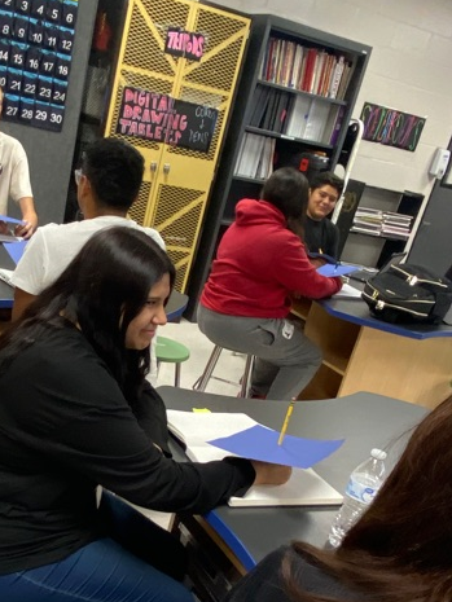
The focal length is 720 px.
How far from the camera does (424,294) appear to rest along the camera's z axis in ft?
10.9

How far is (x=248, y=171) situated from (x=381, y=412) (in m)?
3.34

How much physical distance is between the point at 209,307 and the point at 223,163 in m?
1.94

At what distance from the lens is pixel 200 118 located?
480 centimetres

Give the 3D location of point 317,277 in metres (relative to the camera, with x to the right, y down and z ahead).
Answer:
(0.39, -0.09, 3.26)

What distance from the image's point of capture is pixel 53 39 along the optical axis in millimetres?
4262

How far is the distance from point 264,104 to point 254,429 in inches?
151

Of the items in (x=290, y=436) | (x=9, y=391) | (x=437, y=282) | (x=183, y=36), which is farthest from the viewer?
(x=183, y=36)

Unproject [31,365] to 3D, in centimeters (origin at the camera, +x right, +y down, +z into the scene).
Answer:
(-35, 12, 126)

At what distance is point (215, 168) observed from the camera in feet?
16.6

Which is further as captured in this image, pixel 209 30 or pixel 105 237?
pixel 209 30

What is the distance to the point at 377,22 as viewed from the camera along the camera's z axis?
588cm

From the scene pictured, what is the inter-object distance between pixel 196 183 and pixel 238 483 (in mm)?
3722

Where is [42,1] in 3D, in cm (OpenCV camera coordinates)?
(-103, -163, 415)

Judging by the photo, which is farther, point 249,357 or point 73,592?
point 249,357

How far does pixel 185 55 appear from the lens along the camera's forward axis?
464 cm

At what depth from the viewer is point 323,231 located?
4329 mm

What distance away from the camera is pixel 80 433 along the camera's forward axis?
1.26 meters

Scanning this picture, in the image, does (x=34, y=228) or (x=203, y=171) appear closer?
(x=34, y=228)

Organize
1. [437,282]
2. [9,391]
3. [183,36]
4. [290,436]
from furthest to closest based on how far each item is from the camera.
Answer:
1. [183,36]
2. [437,282]
3. [290,436]
4. [9,391]

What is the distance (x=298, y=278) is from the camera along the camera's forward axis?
322cm

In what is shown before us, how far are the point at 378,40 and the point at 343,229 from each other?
1390 mm

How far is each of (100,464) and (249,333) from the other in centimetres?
206
